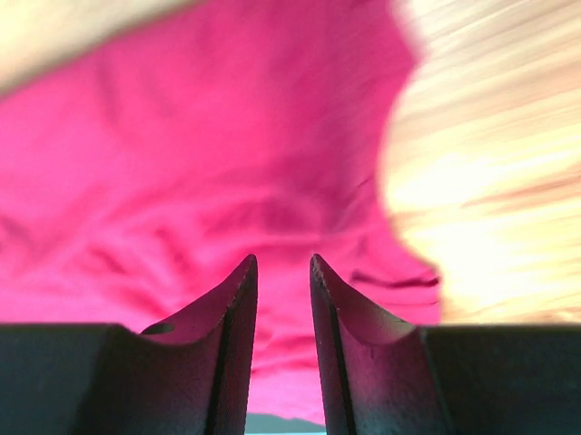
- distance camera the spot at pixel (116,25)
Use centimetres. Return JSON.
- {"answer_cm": 12.1}
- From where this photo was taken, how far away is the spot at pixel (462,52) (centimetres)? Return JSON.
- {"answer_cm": 11.8}
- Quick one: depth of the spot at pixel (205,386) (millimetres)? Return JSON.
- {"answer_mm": 56}
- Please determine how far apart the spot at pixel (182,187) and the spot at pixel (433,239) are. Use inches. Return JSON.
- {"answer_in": 5.2}
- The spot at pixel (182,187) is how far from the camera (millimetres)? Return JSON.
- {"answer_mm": 173}
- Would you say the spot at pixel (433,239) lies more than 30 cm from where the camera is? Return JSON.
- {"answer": false}
